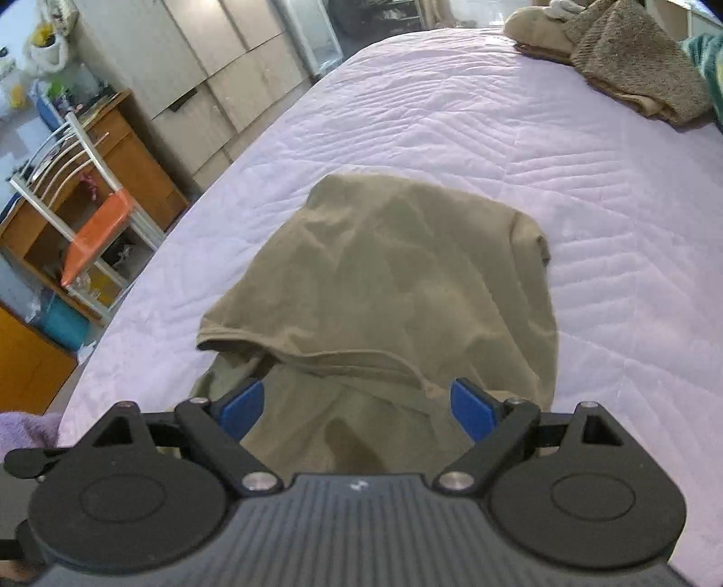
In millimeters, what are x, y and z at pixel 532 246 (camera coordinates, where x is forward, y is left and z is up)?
(207, -119, 38)

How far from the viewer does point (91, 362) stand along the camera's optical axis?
1.205 feet

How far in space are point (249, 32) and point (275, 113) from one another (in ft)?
1.822

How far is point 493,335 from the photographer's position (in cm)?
17.9

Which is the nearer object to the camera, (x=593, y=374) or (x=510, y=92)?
(x=593, y=374)

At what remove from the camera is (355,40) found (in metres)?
2.022

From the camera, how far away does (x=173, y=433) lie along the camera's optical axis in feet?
0.251

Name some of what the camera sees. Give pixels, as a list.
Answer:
- chair [91,212]

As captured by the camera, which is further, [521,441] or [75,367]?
[75,367]

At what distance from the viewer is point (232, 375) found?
9.31 inches

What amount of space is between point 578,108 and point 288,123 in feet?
1.432

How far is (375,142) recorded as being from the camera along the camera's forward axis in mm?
365

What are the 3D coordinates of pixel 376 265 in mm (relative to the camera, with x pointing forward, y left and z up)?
(229, -12, 25)

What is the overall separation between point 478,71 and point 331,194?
361mm

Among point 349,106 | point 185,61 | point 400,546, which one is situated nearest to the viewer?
point 400,546

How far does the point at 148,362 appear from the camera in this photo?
0.991 ft

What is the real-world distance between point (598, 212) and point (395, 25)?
3.093 m

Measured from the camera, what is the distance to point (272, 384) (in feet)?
0.762
